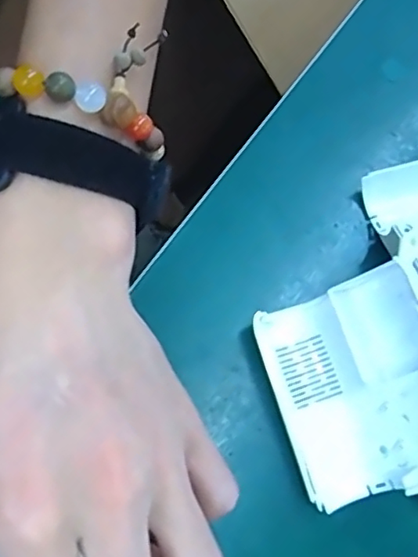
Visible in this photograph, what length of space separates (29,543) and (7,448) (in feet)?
0.085

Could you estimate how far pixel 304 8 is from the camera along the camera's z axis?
0.413 m

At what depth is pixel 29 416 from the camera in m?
0.175

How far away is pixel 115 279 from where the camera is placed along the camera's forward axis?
0.210 metres

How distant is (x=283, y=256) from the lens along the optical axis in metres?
0.265

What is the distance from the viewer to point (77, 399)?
7.12 inches

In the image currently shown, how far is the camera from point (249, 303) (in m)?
0.259

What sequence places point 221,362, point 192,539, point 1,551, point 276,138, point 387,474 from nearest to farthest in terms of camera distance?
point 1,551 → point 192,539 → point 387,474 → point 221,362 → point 276,138

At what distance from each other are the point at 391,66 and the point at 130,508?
25.1 cm

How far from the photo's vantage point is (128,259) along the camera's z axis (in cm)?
21.4

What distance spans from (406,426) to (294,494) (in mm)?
55

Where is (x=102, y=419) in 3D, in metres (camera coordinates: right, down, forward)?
(-0.032, 0.043, 0.182)

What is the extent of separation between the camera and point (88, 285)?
0.203 meters

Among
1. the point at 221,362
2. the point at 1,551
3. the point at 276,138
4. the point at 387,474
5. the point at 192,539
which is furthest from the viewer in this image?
the point at 276,138

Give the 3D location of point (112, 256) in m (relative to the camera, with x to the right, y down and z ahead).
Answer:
(-0.034, -0.008, 0.209)

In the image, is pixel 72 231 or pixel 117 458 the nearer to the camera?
pixel 117 458

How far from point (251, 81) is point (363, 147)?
0.311ft

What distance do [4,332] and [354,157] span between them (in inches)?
7.30

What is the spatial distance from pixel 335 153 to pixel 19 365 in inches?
7.17

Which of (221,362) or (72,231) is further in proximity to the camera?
(221,362)

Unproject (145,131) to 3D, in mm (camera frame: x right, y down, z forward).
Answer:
(-23, -54, 214)

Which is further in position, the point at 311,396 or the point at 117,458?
the point at 311,396

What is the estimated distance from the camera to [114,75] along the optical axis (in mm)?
209
